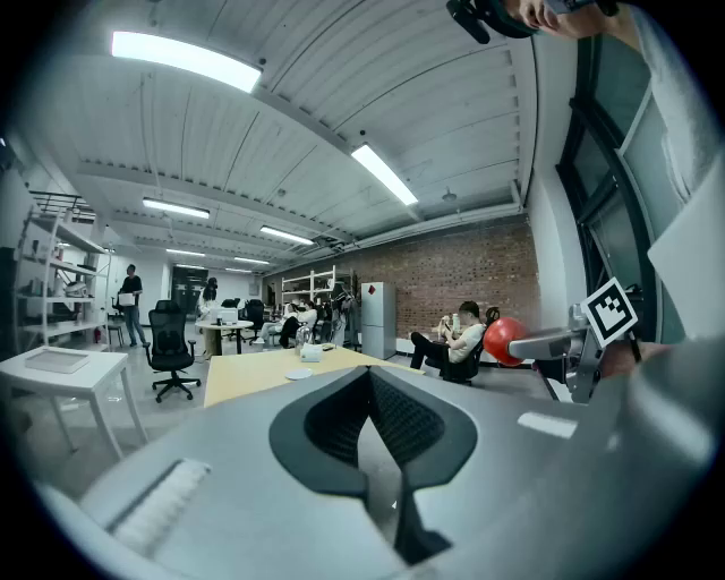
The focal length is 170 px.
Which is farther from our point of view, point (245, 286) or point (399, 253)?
point (245, 286)

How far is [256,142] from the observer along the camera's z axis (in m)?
1.369

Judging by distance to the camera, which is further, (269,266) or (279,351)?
(269,266)

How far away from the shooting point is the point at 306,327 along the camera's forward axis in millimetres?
1238

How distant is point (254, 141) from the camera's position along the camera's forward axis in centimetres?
134.2

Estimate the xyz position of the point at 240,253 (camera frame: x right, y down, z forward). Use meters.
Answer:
(-3.994, -1.044, 4.770)

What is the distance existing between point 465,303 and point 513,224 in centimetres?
190.4

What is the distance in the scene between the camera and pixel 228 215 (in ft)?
9.167

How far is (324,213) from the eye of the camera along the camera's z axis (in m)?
3.116

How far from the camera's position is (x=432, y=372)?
2410mm

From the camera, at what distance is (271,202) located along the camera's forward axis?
2.583m

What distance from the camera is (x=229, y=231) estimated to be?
349.5 centimetres

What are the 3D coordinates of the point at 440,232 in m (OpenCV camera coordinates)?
(1.435, -1.006, 3.029)

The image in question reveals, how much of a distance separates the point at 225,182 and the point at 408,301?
12.299ft

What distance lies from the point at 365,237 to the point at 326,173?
2396 millimetres

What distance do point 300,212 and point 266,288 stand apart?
3.375 m

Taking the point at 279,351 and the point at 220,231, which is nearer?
the point at 279,351
